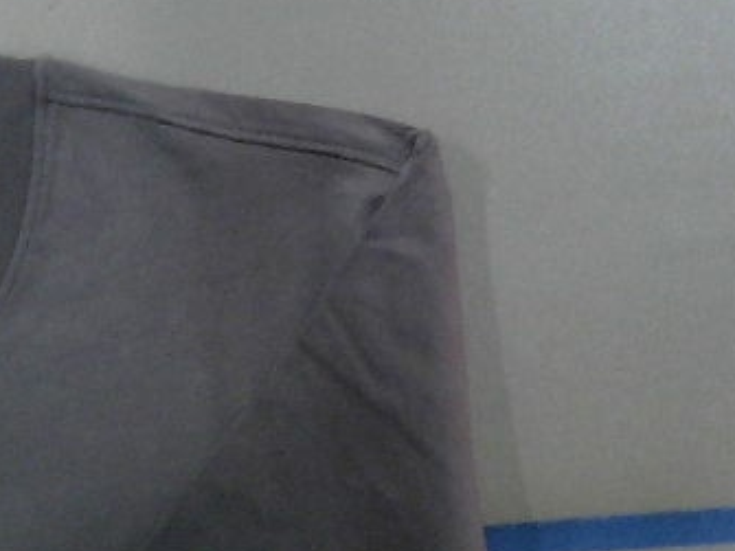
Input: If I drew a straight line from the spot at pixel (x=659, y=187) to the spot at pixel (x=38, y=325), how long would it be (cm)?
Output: 20.1 cm
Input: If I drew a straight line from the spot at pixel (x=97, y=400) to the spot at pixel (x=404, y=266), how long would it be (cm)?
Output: 10.7 cm
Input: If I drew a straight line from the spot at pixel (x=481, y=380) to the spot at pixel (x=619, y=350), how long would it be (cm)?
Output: 4.1 cm
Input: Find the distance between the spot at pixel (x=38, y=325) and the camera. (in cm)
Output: 33.7 cm
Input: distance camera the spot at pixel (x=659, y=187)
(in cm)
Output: 29.2 cm
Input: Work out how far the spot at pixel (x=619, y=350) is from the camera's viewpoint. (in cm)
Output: 28.9 cm
